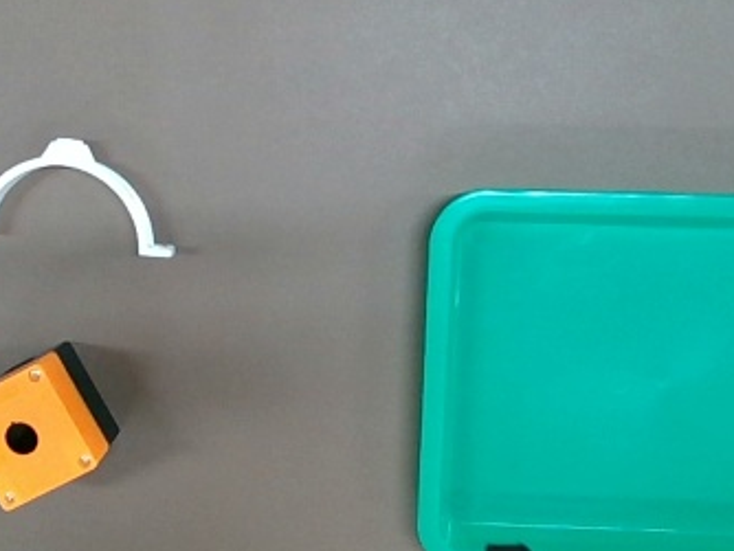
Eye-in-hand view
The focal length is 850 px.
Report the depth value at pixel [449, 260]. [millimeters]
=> 549 mm.
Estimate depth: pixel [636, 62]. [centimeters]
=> 55.7 cm.
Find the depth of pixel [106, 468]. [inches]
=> 23.5 in.
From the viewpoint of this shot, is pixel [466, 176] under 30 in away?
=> Yes.
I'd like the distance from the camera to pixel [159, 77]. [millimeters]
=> 550 mm.
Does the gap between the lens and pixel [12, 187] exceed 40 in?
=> No.
